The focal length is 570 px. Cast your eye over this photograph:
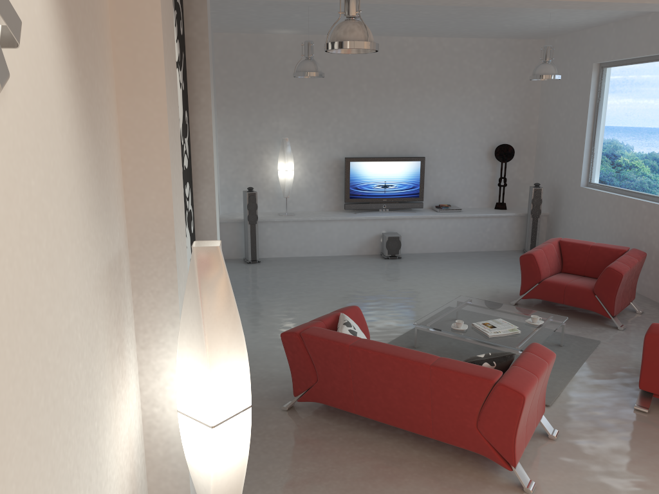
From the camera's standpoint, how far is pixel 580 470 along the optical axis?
12.3 feet

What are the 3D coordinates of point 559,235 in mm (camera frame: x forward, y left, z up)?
(9353, -3770, 185)

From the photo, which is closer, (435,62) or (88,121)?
(88,121)

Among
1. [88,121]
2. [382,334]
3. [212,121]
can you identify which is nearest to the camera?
[88,121]

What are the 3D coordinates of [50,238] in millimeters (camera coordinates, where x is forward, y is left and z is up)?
(1536, 751, 23)

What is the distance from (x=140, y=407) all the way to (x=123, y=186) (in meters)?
1.02

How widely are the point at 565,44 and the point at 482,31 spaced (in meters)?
1.44

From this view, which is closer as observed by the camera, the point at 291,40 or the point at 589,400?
the point at 589,400

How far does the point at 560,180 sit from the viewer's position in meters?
9.26

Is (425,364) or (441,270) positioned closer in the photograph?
(425,364)

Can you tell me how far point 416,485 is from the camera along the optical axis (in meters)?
3.60

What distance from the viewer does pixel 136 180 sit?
7.93 feet

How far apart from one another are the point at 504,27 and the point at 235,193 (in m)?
4.86

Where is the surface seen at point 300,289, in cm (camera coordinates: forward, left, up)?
(760, 39, -56)

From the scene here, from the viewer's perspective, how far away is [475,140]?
32.4ft

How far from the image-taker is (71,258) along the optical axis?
1703mm

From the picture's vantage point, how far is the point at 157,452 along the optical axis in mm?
2715

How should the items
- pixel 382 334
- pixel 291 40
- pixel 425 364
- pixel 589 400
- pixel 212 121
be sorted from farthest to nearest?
1. pixel 291 40
2. pixel 382 334
3. pixel 212 121
4. pixel 589 400
5. pixel 425 364

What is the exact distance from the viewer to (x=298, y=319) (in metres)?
6.49

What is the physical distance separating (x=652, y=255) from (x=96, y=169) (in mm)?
7124

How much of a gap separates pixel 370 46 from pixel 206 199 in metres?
2.19

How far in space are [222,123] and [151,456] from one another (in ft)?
23.8

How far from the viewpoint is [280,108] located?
931 centimetres
